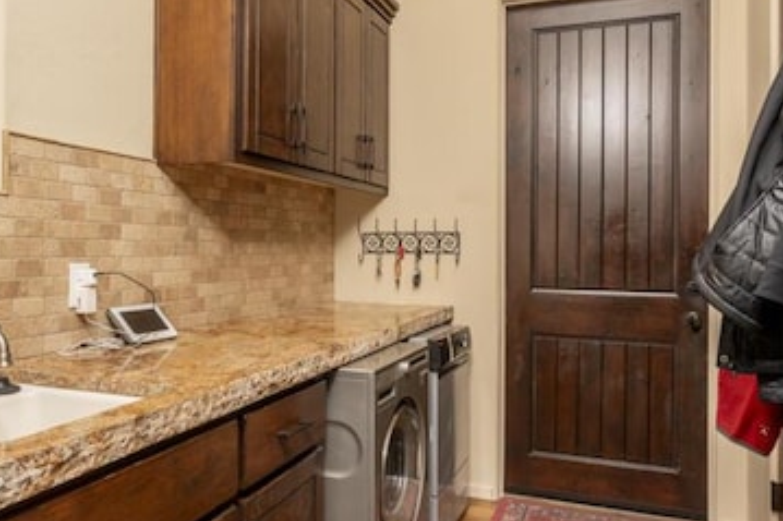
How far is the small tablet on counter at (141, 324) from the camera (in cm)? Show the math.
Opposite edges: (111, 327), (170, 321)
Physical size ~ 18.4 cm
Apparent size = sqrt((170 - 111)**2 + (327 - 321)**2) = 59 px
Focal length ~ 650 px
Distance from the camera = focal length * physical size / apparent size = 650 * 18.4 / 59 = 202.7 cm
